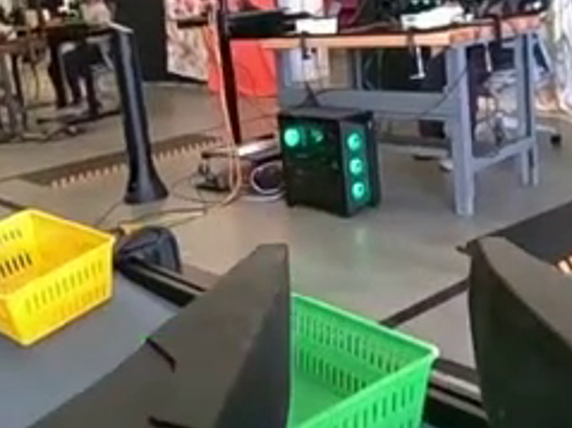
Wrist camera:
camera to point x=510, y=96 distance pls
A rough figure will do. ~3.7 m
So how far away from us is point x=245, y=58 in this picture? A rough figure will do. ~4.1 m
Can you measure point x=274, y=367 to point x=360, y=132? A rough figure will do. ~3.4 m
